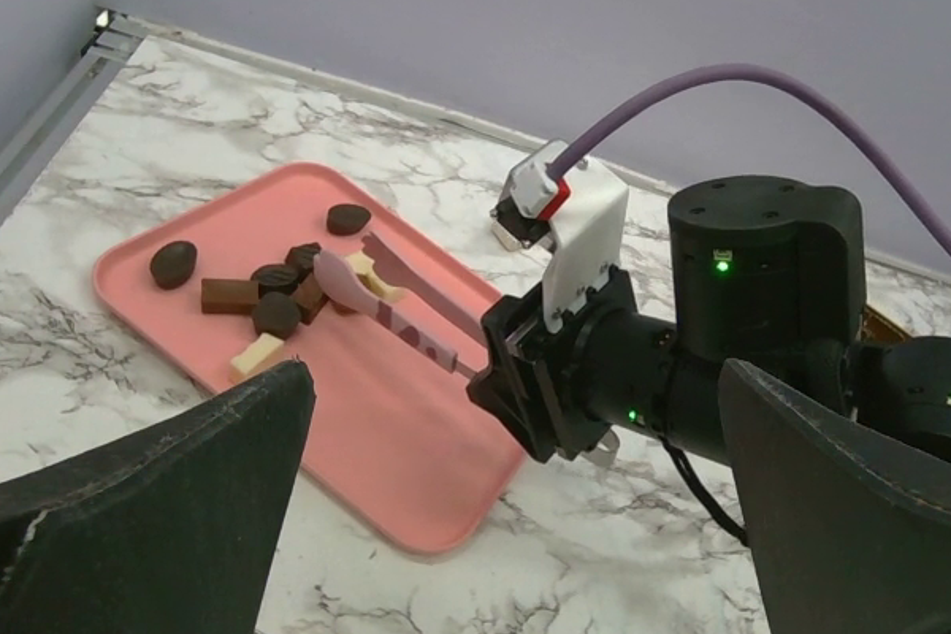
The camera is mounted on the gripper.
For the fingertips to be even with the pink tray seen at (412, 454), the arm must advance 5 in.
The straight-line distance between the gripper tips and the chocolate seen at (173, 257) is 16 in.
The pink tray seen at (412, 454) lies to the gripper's left.
